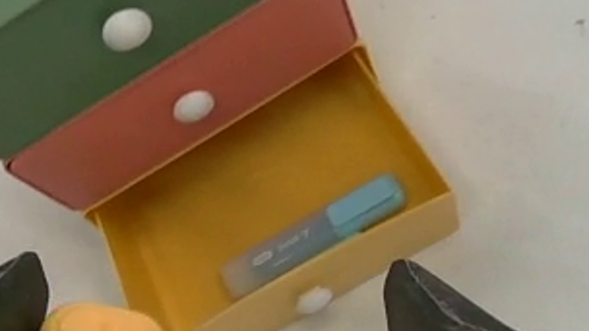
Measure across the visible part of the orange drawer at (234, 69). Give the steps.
True span ≈ 18.3 cm
Opposite edges: (40, 191), (344, 1)
Span in the image = sqrt((344 - 40)^2 + (191 - 1)^2) = 358 px
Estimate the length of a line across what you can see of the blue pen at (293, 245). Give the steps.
True span ≈ 11.7 cm
Opposite edges: (225, 283), (400, 187)
Span in the image = sqrt((400 - 225)^2 + (283 - 187)^2) = 200 px
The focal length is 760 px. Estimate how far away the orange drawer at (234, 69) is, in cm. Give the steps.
Distance from the camera = focal length * true span / span in the image = 760 * 18.3 / 358 = 38.8 cm
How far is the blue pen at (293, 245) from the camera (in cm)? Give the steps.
Distance from the camera = focal length * true span / span in the image = 760 * 11.7 / 200 = 44.5 cm
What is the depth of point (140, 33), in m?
0.326
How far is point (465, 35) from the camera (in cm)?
47.7
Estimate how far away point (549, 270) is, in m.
0.408
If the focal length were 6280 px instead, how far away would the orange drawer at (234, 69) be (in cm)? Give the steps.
Distance from the camera = focal length * true span / span in the image = 6280 * 18.3 / 358 = 321.0 cm
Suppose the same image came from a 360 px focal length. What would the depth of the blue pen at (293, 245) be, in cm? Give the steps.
Distance from the camera = focal length * true span / span in the image = 360 * 11.7 / 200 = 21.1 cm
